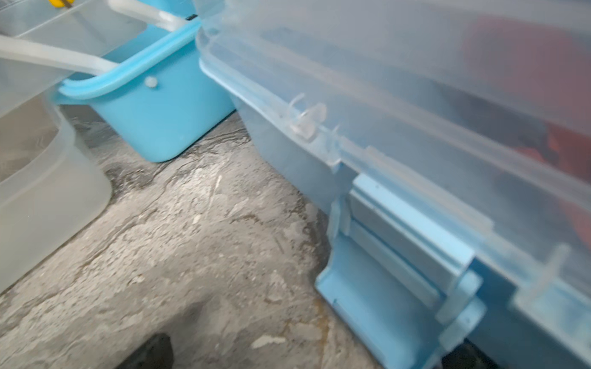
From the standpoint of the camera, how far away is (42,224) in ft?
0.541

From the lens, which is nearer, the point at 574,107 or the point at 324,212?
the point at 574,107

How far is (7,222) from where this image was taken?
0.500ft

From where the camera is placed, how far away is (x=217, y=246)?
159mm

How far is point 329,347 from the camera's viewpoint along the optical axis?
0.122m

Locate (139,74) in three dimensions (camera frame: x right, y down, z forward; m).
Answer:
(-0.085, -0.057, 0.156)

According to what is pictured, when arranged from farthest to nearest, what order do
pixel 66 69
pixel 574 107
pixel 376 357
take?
pixel 66 69, pixel 376 357, pixel 574 107

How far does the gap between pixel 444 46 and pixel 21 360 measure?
0.714ft

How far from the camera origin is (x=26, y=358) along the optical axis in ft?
0.501

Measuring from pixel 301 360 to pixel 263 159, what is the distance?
0.333ft

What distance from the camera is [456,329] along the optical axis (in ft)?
0.257

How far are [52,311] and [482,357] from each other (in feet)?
0.646

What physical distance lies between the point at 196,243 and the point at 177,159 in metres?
0.065

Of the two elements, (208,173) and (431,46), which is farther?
(208,173)

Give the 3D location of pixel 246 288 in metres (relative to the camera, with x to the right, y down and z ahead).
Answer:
(-0.023, 0.046, 0.144)

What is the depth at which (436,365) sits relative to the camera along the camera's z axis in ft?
0.353

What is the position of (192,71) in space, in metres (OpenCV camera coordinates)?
(-0.063, -0.066, 0.174)

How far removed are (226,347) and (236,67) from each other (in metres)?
0.115

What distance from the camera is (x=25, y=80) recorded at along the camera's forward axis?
142 millimetres

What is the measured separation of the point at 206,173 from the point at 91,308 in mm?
87

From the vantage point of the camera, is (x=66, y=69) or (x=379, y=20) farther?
(x=66, y=69)

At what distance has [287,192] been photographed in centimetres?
16.5

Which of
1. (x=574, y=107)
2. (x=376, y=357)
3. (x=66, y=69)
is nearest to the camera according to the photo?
(x=574, y=107)
